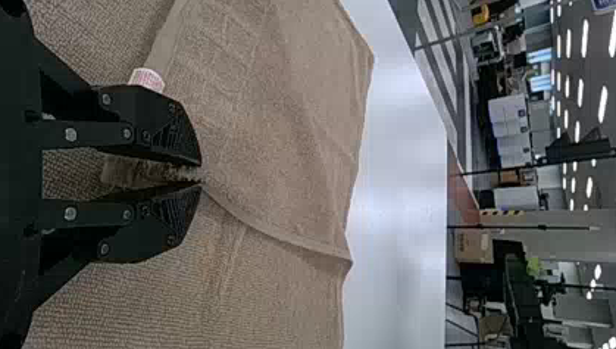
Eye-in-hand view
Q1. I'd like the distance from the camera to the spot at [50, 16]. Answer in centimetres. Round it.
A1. 16

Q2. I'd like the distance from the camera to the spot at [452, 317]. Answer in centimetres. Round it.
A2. 371

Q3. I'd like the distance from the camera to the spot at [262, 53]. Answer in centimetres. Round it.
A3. 28

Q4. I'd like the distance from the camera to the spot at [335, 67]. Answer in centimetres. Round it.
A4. 39

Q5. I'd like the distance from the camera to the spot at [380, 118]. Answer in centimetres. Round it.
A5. 51

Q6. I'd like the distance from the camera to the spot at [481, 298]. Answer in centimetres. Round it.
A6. 402

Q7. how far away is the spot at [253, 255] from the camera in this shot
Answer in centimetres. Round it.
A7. 25

